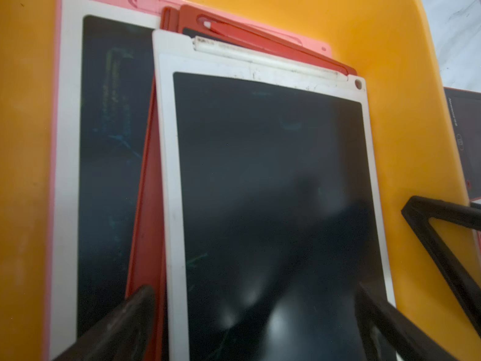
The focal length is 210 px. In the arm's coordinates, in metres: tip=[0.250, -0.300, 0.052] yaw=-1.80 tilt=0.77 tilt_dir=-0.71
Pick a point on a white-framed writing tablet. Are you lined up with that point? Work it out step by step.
White-framed writing tablet: pixel (267, 191)
Spot straight below the gripper: (249, 290)
Offset right in the picture ≈ 0.010 m
Offset up in the picture ≈ 0.048 m
Picture right, in the arm's axes = (cos(yaw), sin(yaw)) = (cos(-1.80), sin(-1.80)) = (-0.227, -0.974)
Picture up, in the arm's axes = (-sin(yaw), cos(yaw)) = (0.974, -0.227)
Move = offset right × picture right + offset up × picture up = 0.010 × (-0.227, -0.974) + 0.048 × (0.974, -0.227) = (0.044, -0.021) m
New position = tip + move = (0.250, -0.300) + (0.044, -0.021) = (0.294, -0.321) m
Distance to move = √(0.044² + (-0.021)²) = 0.049 m
Lined up (within 0.02 m)? 0.049 ≥ 0.02, so no
